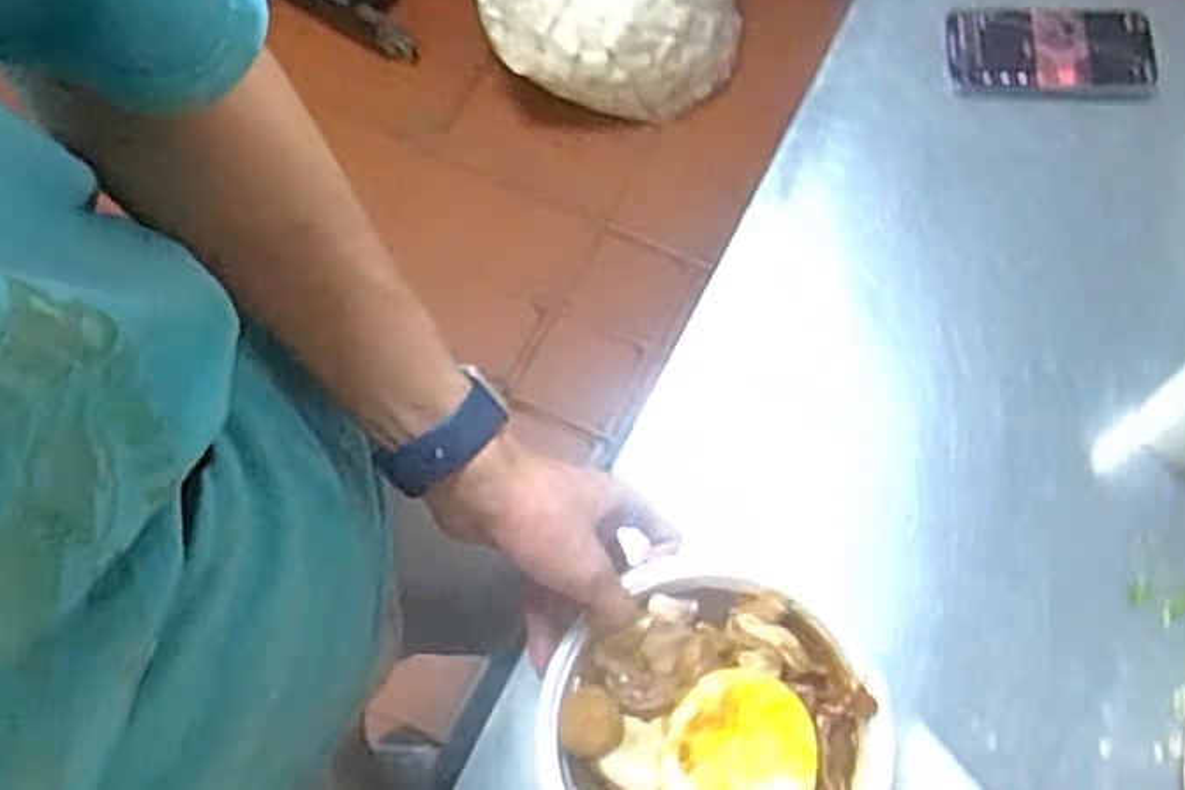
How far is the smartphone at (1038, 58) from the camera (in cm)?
75.7
